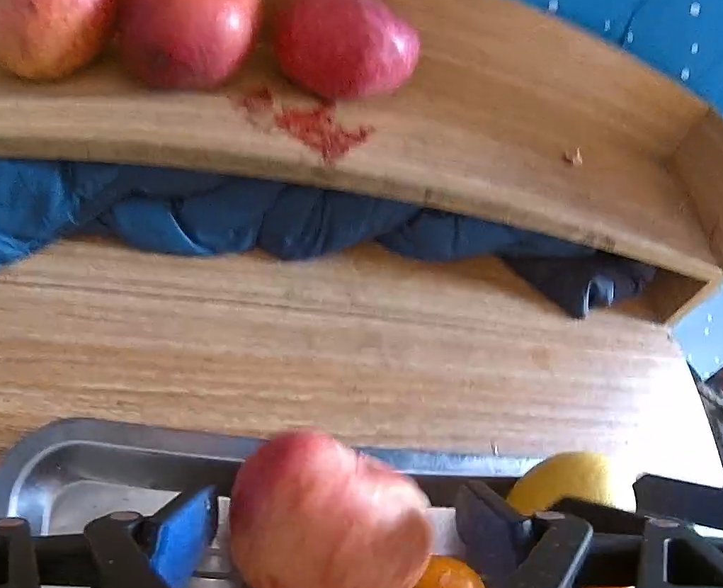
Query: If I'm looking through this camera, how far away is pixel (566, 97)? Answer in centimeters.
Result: 31.3 centimeters
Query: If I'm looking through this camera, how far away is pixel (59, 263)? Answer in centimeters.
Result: 22.5 centimeters
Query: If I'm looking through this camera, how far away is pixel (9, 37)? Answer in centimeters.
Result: 17.2 centimeters
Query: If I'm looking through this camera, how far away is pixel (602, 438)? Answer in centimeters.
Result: 26.7 centimeters
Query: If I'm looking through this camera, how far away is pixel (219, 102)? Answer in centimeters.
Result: 22.6 centimeters
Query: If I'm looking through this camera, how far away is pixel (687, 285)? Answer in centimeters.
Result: 32.5 centimeters
